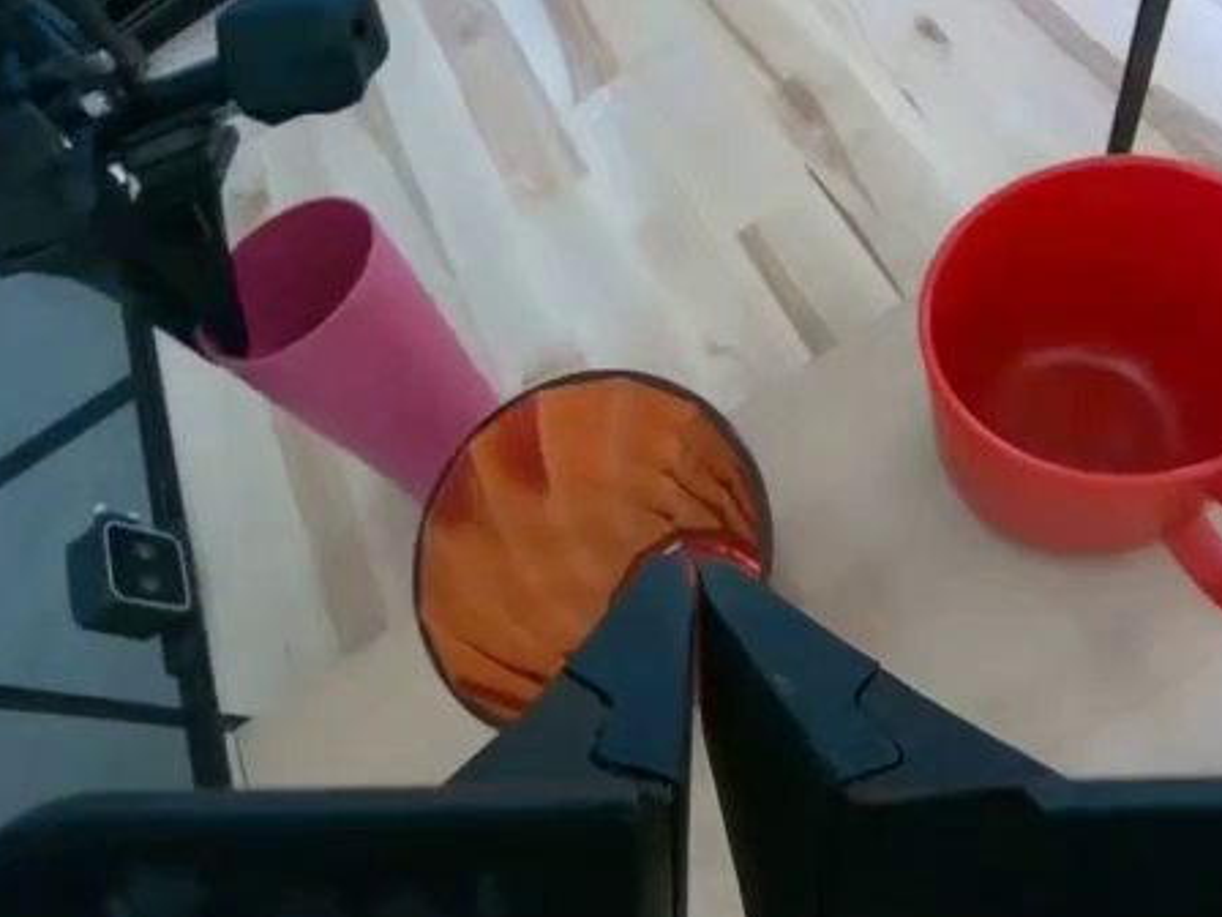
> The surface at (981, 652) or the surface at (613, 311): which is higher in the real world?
the surface at (981, 652)
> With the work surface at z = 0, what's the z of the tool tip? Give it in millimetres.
237 millimetres
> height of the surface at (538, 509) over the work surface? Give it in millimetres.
130 millimetres
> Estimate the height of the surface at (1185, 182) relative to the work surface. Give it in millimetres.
133 millimetres
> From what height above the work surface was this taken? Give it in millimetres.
342 millimetres
